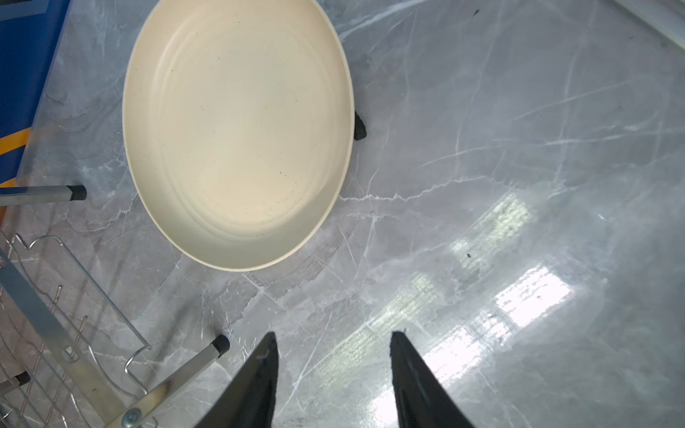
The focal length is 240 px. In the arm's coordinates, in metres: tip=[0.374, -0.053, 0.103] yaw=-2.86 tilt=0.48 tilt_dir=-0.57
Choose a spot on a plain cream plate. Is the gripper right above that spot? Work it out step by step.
Plain cream plate: pixel (239, 103)
Going straight down, the gripper lands at: (371, 266)
Error right in the image ≈ -0.106 m
Error up in the image ≈ 0.117 m
Image right, in the arm's axes = (cos(yaw), sin(yaw)) = (cos(-2.86), sin(-2.86)) = (-0.961, -0.278)
Image up, in the arm's axes = (-sin(yaw), cos(yaw)) = (0.278, -0.961)
Move = error right * image right + error up * image up = -0.106 * (-0.961, -0.278) + 0.117 * (0.278, -0.961) = (0.134, -0.083) m
Goal = tip + move = (0.374, -0.053) + (0.134, -0.083) = (0.508, -0.136) m
Length of the move = sqrt(0.134^2 + (-0.083)^2) = 0.158 m
Lined up (within 0.02 m)? 0.158 >= 0.02, so no
